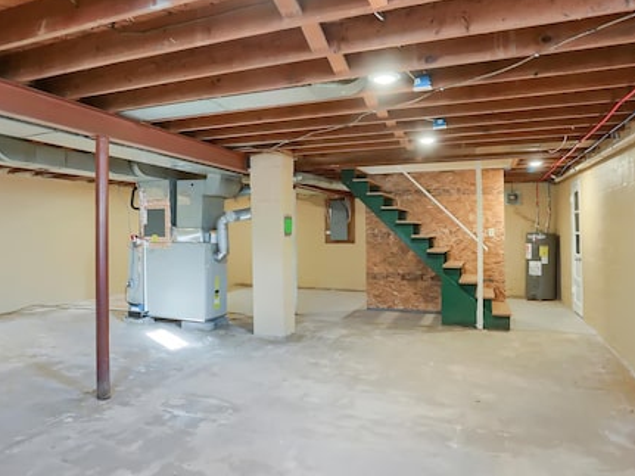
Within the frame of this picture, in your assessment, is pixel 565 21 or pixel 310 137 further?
pixel 310 137

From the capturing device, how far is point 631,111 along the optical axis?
3.99 meters

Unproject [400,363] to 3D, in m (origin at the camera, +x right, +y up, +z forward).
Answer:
(0.75, -1.16, 4.53)

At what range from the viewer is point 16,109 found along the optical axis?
2.89 m

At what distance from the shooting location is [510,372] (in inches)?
170

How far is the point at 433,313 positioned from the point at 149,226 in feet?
14.0

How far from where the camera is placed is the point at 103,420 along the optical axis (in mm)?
3072

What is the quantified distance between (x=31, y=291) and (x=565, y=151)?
796 centimetres

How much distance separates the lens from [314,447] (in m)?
2.76

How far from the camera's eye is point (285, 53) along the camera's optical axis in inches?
104

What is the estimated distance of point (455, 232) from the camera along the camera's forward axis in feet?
24.0

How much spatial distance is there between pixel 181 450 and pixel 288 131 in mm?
2951

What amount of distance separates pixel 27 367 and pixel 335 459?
320 cm

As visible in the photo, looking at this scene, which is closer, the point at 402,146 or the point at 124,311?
the point at 402,146

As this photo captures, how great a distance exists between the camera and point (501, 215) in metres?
7.04

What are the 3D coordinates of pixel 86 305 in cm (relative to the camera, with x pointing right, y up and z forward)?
(-388, -114, 779)

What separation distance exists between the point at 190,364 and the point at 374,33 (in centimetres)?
329

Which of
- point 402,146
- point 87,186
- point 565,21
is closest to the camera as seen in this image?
point 565,21

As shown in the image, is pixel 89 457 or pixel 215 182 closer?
pixel 89 457

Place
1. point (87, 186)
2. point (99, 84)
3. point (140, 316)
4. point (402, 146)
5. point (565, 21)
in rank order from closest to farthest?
point (565, 21), point (99, 84), point (402, 146), point (140, 316), point (87, 186)

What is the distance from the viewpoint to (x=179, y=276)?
6066 mm

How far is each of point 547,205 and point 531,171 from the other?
4.74ft

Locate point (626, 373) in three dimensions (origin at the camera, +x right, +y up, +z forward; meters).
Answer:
(2.60, -1.15, 4.31)
